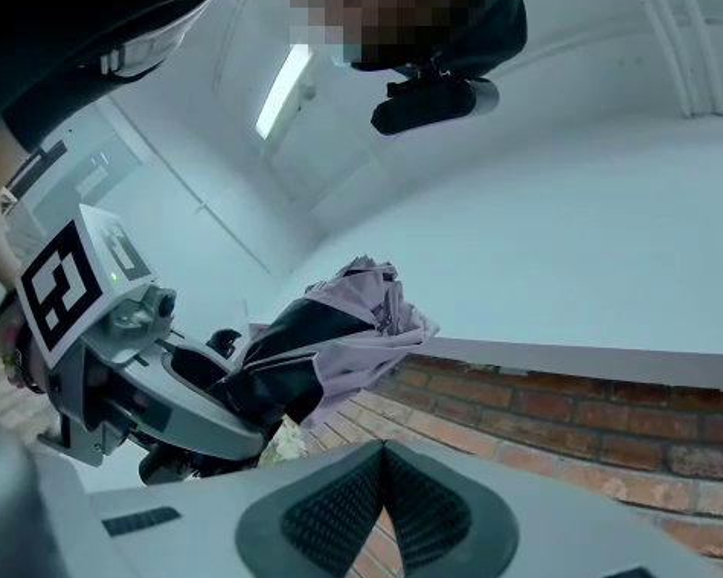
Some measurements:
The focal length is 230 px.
> Measure the surface at <311, 130> to the surface at <176, 313>, straight line. I need it in m.
2.58
> Depth to the surface at <185, 365>, please. I need it in m.
0.15
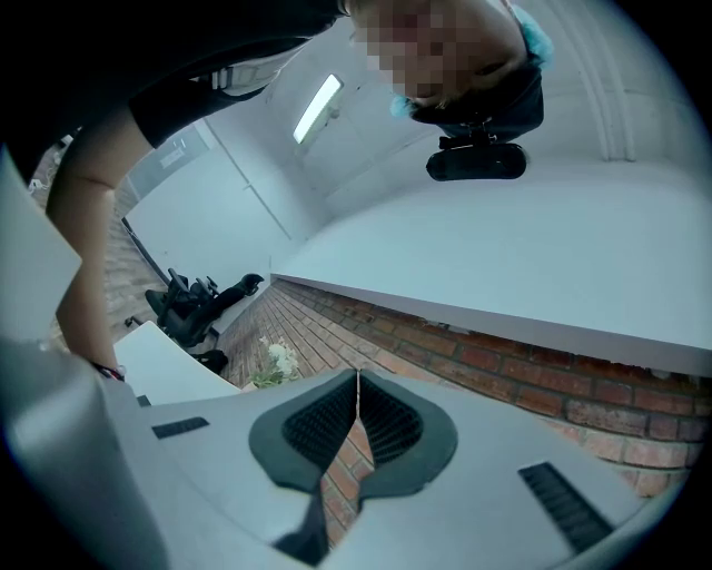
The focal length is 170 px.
> Measure the surface at <398, 157> to the surface at <257, 196>, straight line. I need it in m.
2.42
> Depth to the surface at <251, 175>, please. I need it in m.
2.40
